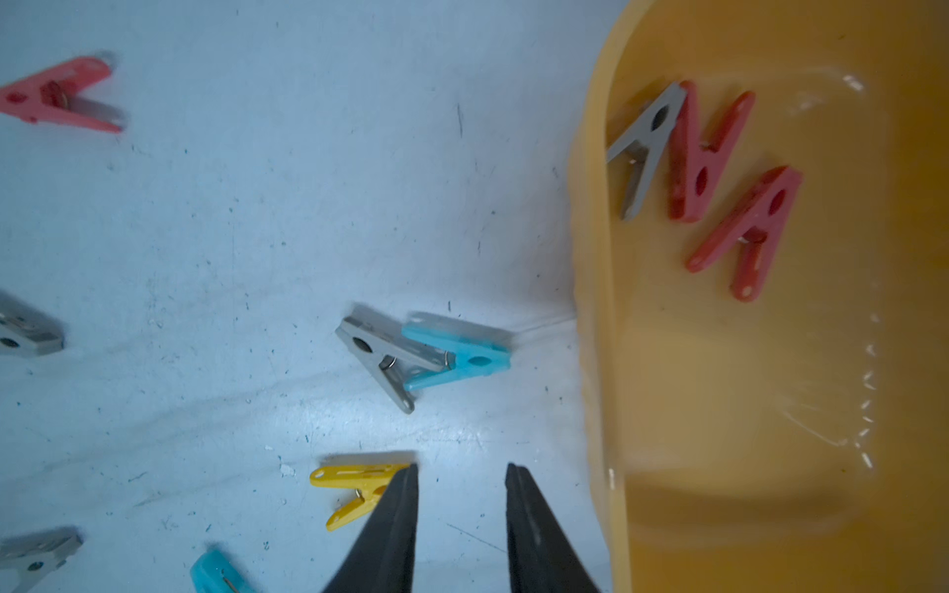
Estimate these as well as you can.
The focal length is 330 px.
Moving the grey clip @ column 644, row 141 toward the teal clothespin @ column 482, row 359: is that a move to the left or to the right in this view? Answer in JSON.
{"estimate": "left"}

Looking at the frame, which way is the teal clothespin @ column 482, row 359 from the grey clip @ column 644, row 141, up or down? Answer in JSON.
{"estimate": "down"}

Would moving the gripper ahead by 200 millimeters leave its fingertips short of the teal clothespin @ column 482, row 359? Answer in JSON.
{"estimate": false}

